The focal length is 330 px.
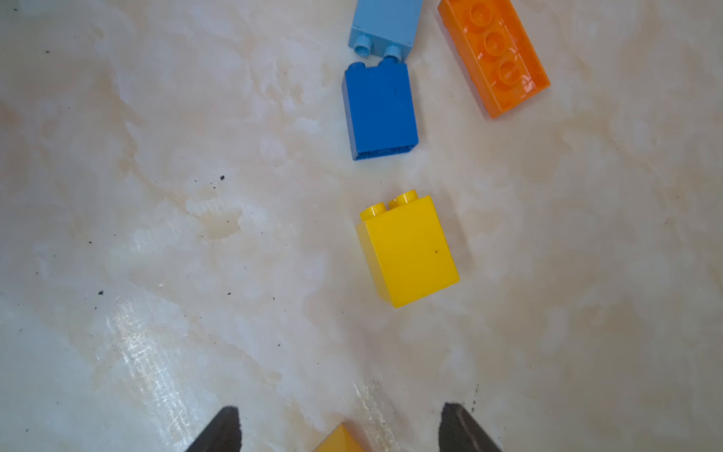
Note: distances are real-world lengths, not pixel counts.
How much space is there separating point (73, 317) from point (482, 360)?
0.210 metres

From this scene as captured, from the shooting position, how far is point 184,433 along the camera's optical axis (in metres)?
0.151

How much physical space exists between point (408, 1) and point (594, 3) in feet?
0.400

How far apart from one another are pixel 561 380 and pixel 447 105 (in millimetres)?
158

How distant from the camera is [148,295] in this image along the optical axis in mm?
152

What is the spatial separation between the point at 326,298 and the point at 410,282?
0.047 m

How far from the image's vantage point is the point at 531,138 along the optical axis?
19.7 centimetres

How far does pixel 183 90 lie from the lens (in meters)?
0.162

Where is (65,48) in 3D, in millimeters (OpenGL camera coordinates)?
(-147, 81, -153)

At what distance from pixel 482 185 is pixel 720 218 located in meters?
0.155

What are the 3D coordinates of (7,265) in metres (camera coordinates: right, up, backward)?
(-0.169, -0.018, -0.142)

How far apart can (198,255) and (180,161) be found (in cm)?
4.5

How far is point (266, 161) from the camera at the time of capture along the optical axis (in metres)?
0.168

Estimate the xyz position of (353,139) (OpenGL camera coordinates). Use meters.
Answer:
(-0.005, 0.040, -0.165)

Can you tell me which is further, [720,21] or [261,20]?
[720,21]

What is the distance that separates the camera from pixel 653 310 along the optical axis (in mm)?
204

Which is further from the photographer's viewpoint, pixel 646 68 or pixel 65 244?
pixel 646 68

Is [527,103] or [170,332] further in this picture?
[527,103]

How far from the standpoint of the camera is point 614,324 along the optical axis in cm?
19.9

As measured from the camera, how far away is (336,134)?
17.6cm

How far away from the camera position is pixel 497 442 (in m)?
0.181
